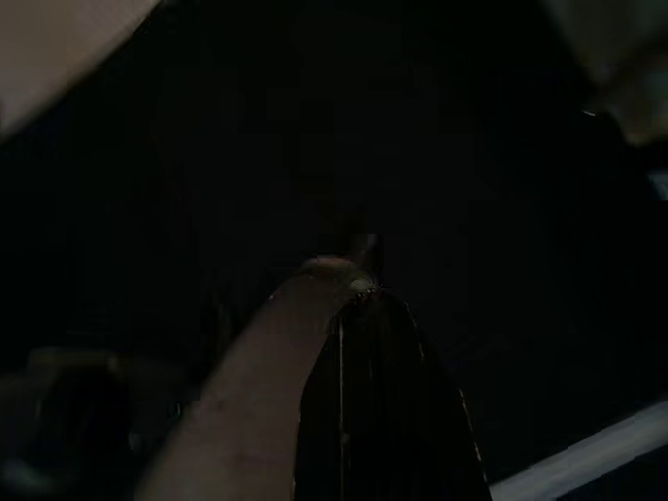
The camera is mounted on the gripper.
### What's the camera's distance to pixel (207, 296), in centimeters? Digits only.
72.7

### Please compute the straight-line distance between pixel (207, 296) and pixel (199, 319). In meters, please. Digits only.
0.043

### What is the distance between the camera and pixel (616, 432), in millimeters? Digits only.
586

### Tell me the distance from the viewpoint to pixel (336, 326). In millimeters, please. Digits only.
85

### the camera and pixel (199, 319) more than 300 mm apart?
yes

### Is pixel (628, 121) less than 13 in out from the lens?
no

